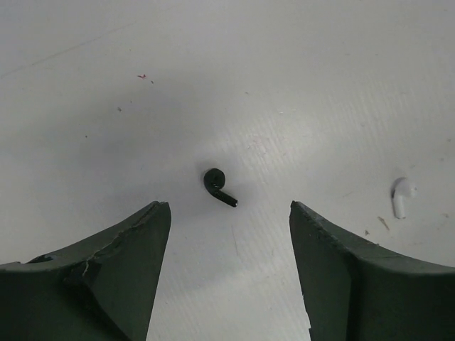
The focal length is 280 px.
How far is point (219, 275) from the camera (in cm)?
21.1
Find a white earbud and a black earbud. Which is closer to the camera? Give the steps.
White earbud: at (402, 196), depth ≈ 22.0 cm
Black earbud: at (217, 186), depth ≈ 19.9 cm
Comparison: 19.9 < 22.0
Closer: black earbud
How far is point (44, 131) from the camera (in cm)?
18.7
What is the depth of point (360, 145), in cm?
21.5
